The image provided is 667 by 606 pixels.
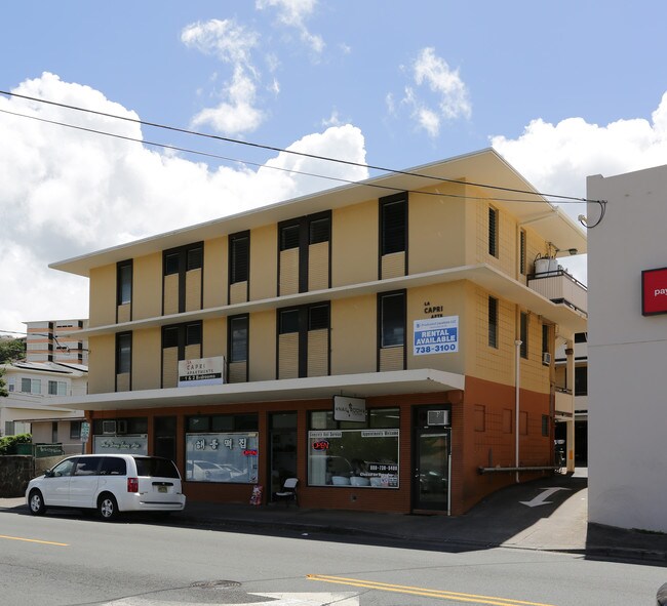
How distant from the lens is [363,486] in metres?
22.0

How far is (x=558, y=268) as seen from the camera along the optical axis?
25297 millimetres

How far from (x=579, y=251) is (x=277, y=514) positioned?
1383cm

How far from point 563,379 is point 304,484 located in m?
16.6

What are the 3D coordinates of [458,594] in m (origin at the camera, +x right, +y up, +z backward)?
(1.48, -3.46, -10.02)

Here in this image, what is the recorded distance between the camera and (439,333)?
69.9 feet

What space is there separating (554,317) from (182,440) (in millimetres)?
12435

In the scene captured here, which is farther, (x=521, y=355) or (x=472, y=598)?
(x=521, y=355)

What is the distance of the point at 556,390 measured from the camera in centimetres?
2830

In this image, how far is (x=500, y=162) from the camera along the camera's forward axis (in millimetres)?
19969

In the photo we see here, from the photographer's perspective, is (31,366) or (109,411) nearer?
(109,411)

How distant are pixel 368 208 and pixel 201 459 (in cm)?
968

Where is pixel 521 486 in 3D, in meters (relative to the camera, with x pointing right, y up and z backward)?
(5.07, -4.95, -22.70)

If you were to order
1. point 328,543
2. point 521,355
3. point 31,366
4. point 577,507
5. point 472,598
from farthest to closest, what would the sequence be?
point 31,366 > point 521,355 > point 577,507 > point 328,543 > point 472,598

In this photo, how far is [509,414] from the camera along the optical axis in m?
23.5

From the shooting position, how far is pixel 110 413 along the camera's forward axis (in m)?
29.6

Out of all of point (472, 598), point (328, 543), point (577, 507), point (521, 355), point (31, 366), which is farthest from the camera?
point (31, 366)

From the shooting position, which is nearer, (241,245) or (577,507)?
(577,507)

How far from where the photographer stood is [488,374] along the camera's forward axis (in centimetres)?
2227

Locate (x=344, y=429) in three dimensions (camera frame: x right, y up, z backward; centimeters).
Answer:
(29, -341, -2280)

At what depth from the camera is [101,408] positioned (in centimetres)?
2927

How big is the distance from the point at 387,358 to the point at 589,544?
26.1ft

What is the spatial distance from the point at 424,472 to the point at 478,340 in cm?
362
